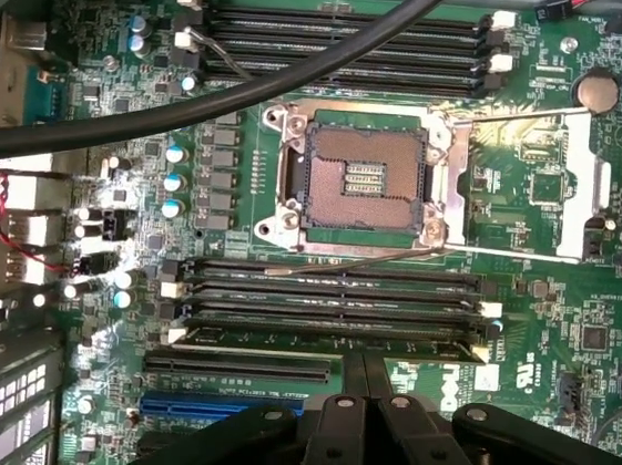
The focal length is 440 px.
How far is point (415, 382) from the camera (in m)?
0.216
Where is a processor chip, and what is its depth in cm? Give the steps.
Position in the image: (364, 172)
Edges: (306, 175), (422, 181)
Span in the image = sqrt((422 - 306)^2 + (181 - 175)^2) = 116 px
Physical span ≈ 5.7 cm
Distance from the camera = focal length * physical span / span in the image = 440 * 5.7 / 116 = 21.6 cm
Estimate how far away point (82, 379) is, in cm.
21.6
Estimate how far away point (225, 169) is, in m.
0.216
